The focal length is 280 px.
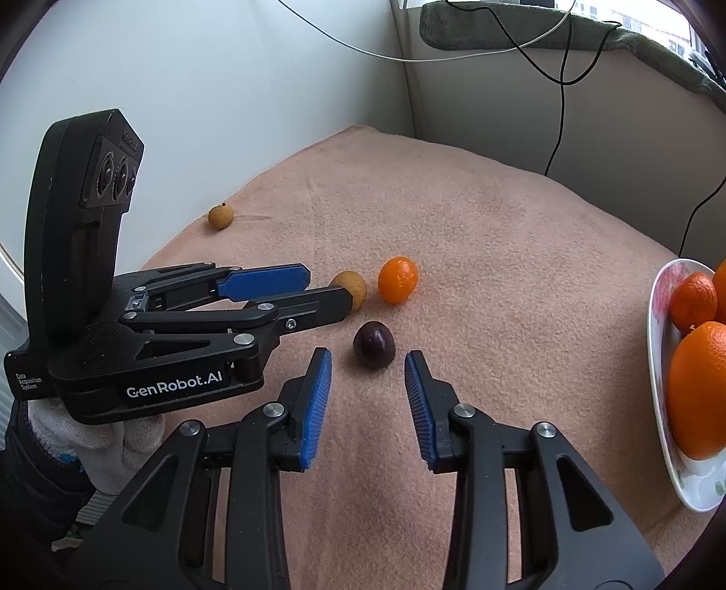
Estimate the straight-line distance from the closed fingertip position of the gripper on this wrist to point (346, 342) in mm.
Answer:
37

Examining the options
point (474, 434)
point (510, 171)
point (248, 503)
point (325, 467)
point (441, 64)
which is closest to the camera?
point (248, 503)

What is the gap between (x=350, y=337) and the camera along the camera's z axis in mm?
166

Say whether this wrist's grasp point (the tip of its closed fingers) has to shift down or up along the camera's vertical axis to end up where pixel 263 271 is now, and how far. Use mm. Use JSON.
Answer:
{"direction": "up", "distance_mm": 46}

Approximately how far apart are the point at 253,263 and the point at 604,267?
0.283 m

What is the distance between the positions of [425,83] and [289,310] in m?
0.455

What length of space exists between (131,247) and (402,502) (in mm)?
346

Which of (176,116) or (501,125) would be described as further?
(501,125)

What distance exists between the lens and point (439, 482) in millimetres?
104

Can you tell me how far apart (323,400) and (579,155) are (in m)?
0.409

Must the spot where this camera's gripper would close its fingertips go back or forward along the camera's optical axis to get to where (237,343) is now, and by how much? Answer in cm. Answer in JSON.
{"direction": "back", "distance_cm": 4.6}

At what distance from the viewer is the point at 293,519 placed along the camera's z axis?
0.100 m

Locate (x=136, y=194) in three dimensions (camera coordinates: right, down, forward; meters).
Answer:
(-0.245, -0.099, 0.213)

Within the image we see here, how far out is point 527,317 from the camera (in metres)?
0.145

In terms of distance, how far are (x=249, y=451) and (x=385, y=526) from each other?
8.7 cm

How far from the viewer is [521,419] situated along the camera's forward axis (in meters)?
0.113

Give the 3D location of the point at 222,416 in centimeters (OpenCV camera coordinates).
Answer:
(-8.9, 8.1, 14.4)

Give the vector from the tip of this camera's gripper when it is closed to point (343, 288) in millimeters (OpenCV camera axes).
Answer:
(-12, -36, 11)

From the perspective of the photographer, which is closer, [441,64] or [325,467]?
[325,467]

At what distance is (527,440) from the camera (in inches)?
2.49

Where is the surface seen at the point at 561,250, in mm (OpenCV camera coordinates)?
(146, -27, 169)

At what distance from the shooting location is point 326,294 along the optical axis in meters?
0.135

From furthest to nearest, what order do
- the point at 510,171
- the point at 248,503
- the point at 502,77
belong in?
the point at 502,77 > the point at 510,171 > the point at 248,503

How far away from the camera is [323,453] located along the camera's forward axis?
0.403 feet

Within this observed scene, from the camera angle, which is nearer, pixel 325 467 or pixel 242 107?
pixel 325 467

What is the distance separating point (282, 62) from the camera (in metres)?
0.250

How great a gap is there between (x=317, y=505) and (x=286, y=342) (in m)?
0.101
